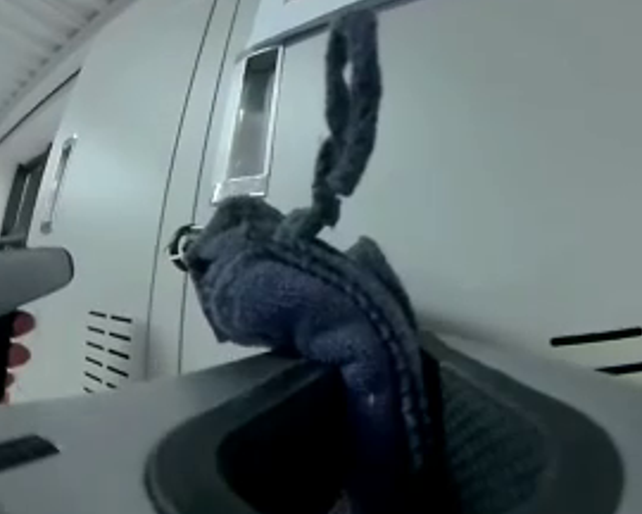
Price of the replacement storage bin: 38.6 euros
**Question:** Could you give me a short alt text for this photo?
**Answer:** A dark knitted or fabric item with a loop hangs over a dark-rimmed opening in front of pale cabinets.

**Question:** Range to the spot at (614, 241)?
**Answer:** 9.5 centimeters.

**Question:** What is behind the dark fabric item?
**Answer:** Pale cabinet doors

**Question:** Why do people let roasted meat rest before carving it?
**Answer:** Resting helps the meat hold on to its juices when it is cut.

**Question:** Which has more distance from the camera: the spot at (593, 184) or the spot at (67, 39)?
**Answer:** The spot at (67, 39).

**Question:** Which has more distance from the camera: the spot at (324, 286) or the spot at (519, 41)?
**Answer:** The spot at (519, 41).

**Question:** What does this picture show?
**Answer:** It shows a dark bluish-grey fabric item with a loop at the top, draped in a dark opening, with light grey cabinet doors behind it.

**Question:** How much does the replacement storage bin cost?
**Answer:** 38.6 euros

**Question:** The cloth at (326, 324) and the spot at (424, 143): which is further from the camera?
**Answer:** The spot at (424, 143).

